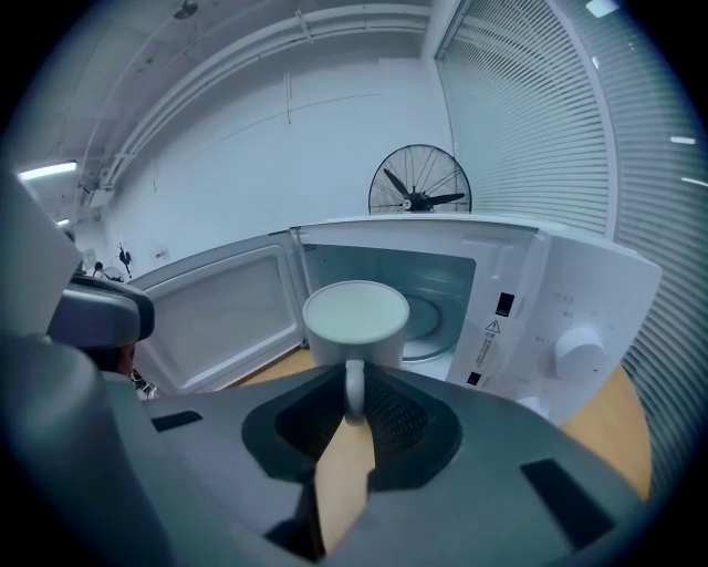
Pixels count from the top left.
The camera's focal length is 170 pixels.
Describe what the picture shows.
A gripper holds a white mug by its handle in front of an open white microwave on a wooden surface, with a large fan and a white wall behind it.

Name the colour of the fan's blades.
Black

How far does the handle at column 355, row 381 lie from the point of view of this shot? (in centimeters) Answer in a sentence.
That's 9.7 centimeters.

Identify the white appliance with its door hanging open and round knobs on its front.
A microwave oven

